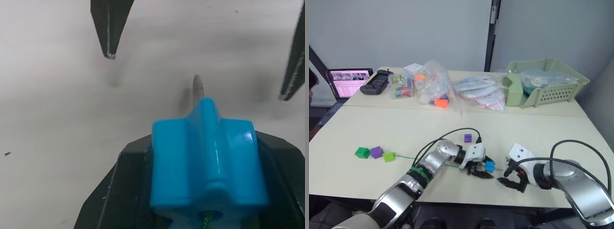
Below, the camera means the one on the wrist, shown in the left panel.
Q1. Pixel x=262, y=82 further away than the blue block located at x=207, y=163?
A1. yes

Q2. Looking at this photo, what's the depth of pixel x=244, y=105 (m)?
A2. The depth is 0.118 metres.

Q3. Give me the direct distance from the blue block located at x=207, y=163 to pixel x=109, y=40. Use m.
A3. Looks like 0.067 metres.

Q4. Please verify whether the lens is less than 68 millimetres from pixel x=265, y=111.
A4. no

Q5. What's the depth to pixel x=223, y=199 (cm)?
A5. Its depth is about 6.6 centimetres.

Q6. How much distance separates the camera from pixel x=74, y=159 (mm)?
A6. Somewhere near 107 millimetres.

